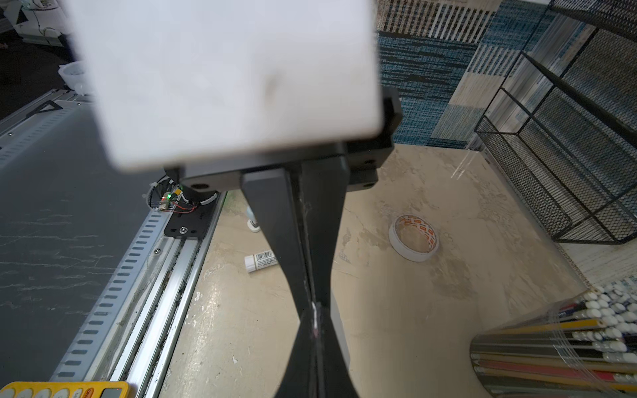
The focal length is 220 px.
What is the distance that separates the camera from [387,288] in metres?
0.387

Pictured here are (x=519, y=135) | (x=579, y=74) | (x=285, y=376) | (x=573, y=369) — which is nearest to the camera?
(x=285, y=376)

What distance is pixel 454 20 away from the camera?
52.2cm

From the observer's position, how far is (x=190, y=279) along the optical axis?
36.8 centimetres

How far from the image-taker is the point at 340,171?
0.094m

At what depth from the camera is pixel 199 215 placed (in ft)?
1.445

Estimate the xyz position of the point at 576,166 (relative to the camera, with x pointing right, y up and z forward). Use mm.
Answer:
(562, 60, 481)

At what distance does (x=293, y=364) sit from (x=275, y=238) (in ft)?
0.144

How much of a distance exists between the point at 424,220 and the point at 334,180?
1.405ft

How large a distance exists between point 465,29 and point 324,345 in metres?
0.716

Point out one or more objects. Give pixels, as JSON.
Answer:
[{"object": "white tape ring", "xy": [413, 237]}]

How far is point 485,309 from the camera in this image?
38.0 cm

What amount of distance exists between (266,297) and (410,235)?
30.1 centimetres

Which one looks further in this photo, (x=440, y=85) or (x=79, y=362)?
(x=440, y=85)

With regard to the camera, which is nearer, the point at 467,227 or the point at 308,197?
the point at 308,197

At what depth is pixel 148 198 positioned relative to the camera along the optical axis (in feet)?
1.499

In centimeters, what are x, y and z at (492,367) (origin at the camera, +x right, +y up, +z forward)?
(23.4, -21.2, 29.5)

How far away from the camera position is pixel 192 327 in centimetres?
32.5
